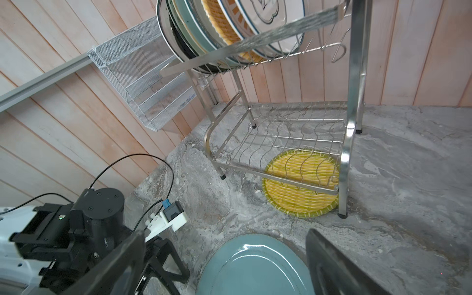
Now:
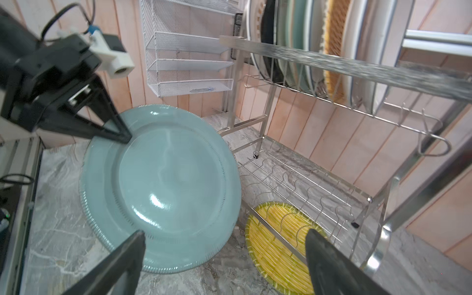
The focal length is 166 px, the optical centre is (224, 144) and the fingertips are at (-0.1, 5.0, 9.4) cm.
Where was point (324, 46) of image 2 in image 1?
[222, 36]
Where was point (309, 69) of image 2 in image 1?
[226, 55]
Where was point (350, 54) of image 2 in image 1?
[237, 36]
